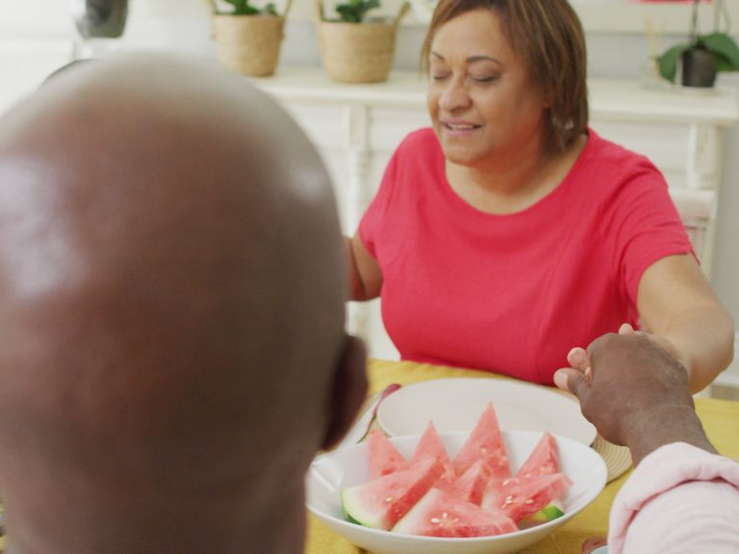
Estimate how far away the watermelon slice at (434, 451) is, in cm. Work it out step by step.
Opposite edges: (421, 435), (446, 487)
Physical size ≈ 6.9 cm
Size in the image = sqrt((446 - 421)^2 + (487 - 435)^2) = 58 px
Focal length ≈ 1030 px
Distance from the camera = focal length * physical size / size in the image = 1030 * 6.9 / 58 = 122.5 cm
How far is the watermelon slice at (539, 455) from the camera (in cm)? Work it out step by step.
Opposite edges: (544, 433), (544, 475)
Physical size ≈ 4.8 cm
Size in the image = 475 - 433 = 42 px
Distance from the camera = focal length * physical size / size in the image = 1030 * 4.8 / 42 = 117.7 cm
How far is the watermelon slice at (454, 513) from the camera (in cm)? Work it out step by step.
Opposite edges: (400, 520), (517, 531)
Physical size ≈ 12.2 cm
Size in the image = sqrt((517 - 400)^2 + (531 - 520)^2) = 118 px
Distance from the camera = focal length * physical size / size in the image = 1030 * 12.2 / 118 = 106.5 cm
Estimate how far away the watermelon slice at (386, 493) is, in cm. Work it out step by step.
Opposite edges: (344, 509), (443, 469)
Physical size ≈ 11.7 cm
Size in the image = sqrt((443 - 344)^2 + (509 - 469)^2) = 107 px
Distance from the camera = focal length * physical size / size in the image = 1030 * 11.7 / 107 = 112.6 cm
